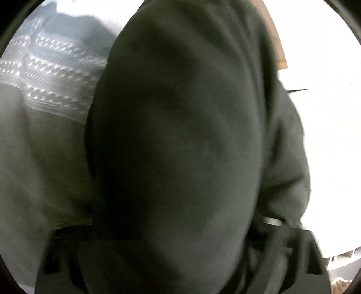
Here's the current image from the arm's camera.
(1) If you measured from the camera, how much farther would pixel (291,80) be than pixel (282,62)?
Solution: 220 mm
(2) I'd like to know the distance between pixel (291,80) and pixel (282,62).
Solution: 385 mm
